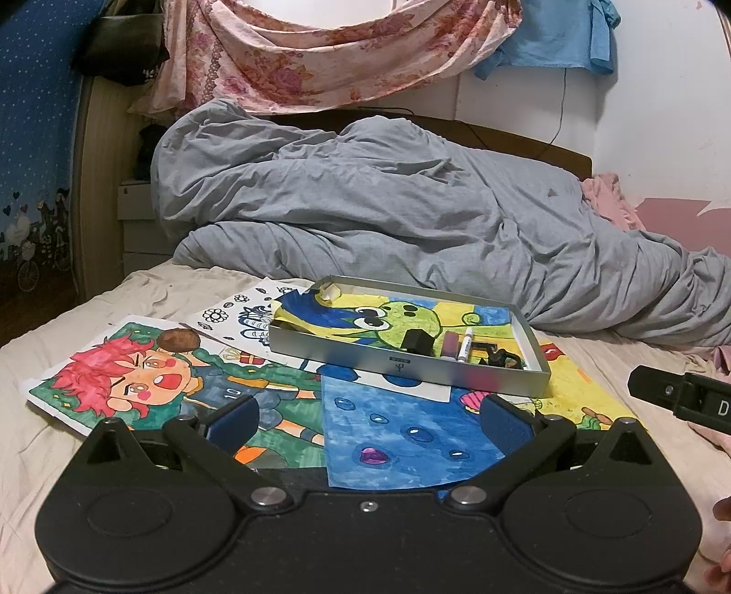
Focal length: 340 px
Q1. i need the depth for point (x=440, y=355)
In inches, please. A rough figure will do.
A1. About 18 in.

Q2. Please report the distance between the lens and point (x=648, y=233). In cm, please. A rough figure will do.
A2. About 59 cm.

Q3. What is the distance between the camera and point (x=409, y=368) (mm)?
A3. About 390 mm.

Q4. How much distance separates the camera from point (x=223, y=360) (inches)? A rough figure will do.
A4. About 15 in.

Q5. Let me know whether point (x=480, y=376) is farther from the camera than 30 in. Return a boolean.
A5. False

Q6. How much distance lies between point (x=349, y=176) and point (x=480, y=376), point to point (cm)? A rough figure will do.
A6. About 50 cm.

